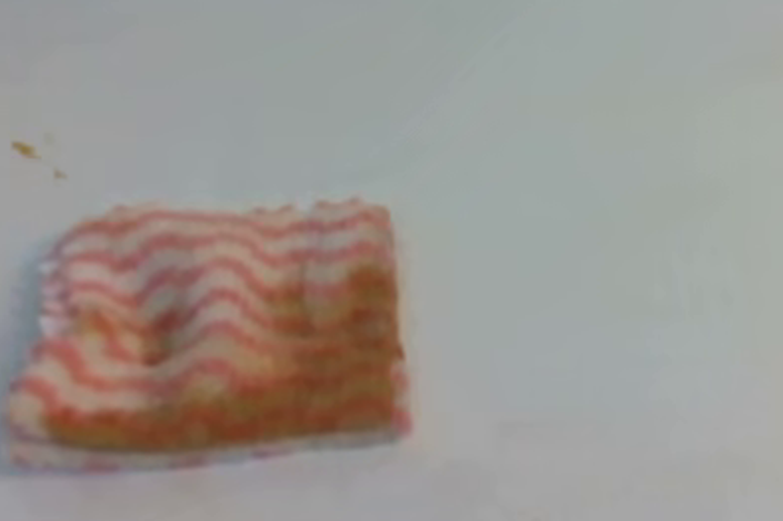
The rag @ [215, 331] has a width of 10.5 centimetres.
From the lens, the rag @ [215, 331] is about 35.0 centimetres away.
